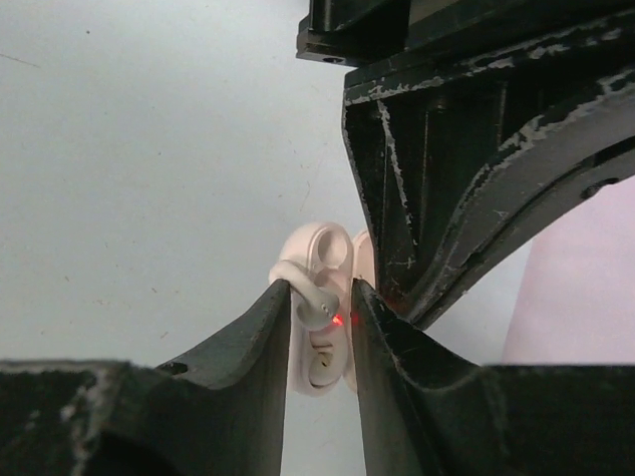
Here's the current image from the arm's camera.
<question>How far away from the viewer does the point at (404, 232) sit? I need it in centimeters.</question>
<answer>13.9</answer>
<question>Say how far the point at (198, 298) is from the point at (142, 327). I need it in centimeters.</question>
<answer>4.9</answer>
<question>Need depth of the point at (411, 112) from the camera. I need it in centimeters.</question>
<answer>12.3</answer>
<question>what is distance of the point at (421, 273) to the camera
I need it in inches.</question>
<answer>5.2</answer>
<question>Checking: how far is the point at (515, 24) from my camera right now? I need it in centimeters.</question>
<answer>7.2</answer>
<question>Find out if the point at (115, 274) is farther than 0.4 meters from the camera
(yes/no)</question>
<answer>no</answer>
